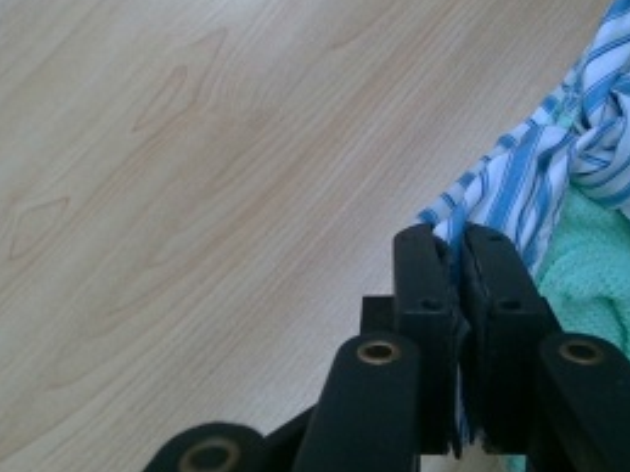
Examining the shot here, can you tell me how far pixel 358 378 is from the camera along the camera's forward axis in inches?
2.60

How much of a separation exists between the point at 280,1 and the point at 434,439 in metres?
0.219

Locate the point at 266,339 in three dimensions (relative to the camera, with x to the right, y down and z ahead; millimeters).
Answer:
(-16, 36, 190)

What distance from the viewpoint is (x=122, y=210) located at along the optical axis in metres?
0.222

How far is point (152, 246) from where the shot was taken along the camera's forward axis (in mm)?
213

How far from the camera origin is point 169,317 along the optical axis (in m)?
0.201

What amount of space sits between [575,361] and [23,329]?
0.205m

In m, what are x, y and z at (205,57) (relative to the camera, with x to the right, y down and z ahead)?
(-0.047, -0.079, 0.242)

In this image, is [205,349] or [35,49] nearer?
[205,349]

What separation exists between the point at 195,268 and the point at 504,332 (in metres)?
0.152

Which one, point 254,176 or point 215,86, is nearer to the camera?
point 254,176

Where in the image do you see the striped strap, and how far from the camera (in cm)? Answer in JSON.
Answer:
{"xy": [507, 190], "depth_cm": 9.0}

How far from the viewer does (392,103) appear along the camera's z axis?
0.700 ft

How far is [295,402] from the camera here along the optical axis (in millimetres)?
180

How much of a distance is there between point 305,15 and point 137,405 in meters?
0.173

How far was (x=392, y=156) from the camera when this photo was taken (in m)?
0.205

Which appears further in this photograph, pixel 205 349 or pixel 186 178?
pixel 186 178

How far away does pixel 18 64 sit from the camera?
262 mm
